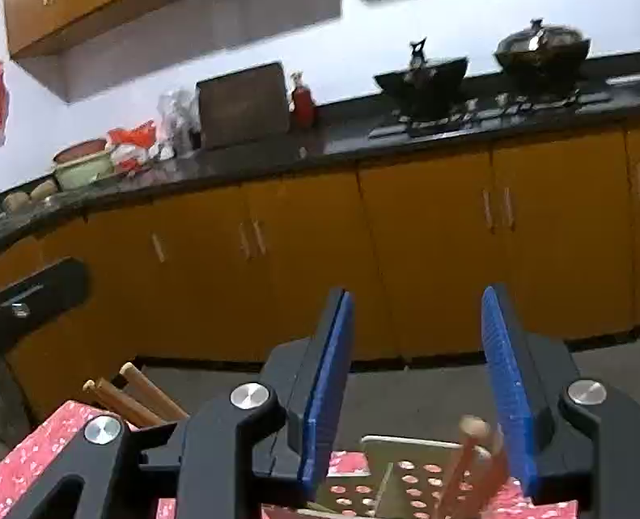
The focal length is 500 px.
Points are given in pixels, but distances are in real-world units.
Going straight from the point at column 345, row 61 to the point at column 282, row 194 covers 0.69 m.
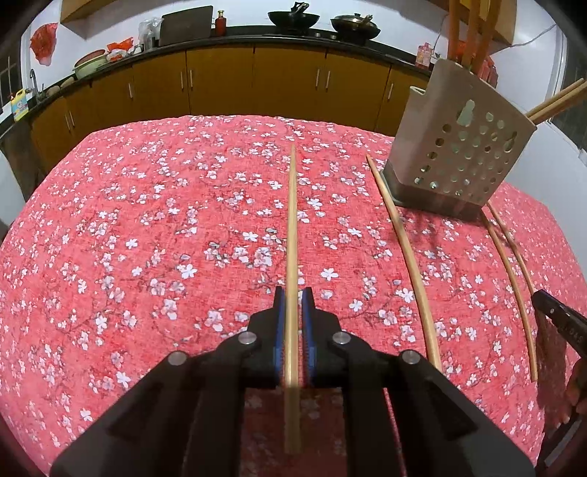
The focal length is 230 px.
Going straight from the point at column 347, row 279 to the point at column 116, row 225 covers 0.19 m.
